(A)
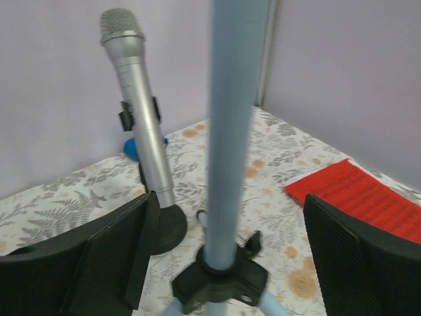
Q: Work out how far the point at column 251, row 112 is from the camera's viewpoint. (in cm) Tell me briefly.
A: That's 11.4 cm.
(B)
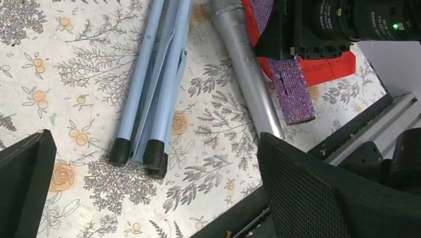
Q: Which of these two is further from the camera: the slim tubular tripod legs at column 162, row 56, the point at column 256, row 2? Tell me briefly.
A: The point at column 256, row 2, by depth.
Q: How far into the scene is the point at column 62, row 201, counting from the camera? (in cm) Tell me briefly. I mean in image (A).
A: 54.6 cm.
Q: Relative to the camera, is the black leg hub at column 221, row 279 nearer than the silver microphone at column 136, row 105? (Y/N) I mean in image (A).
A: Y
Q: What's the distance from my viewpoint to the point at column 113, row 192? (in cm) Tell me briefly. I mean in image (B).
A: 34.3 cm, roughly.
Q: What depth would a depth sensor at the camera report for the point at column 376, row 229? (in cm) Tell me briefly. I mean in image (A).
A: Roughly 9.0 cm from the viewpoint.
